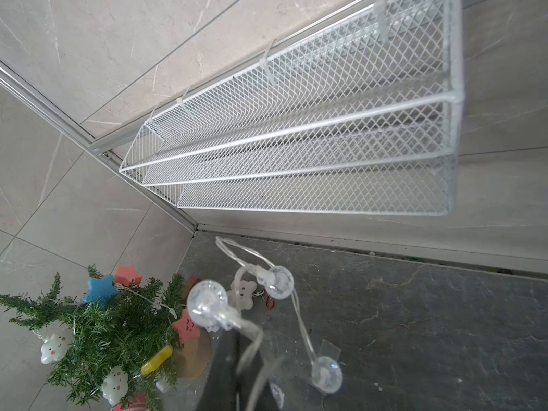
**What distance separates the spot at [295, 100] from the camera? Use a full sentence.**
The distance between the camera and the spot at [295, 100] comes out to 0.262 meters.

**Depth reading at the spot at [216, 354]? Use a full sentence.**
Seen from the camera, the spot at [216, 354] lies at a depth of 0.075 meters.

**From where the camera stands, is the spot at [253, 321] or the spot at [474, 26] closer? Use a full sentence.**
Of the spot at [474, 26] and the spot at [253, 321], the one nearer the lens is the spot at [474, 26].

**Depth estimate for the spot at [81, 184], please. Use a full sentence.**
From where the picture was taken, the spot at [81, 184] is about 0.586 meters away.

**From the spot at [253, 321], how far is the spot at [500, 277]? Use a full sentence.**
The spot at [500, 277] lies at a distance from the spot at [253, 321] of about 0.452 meters.

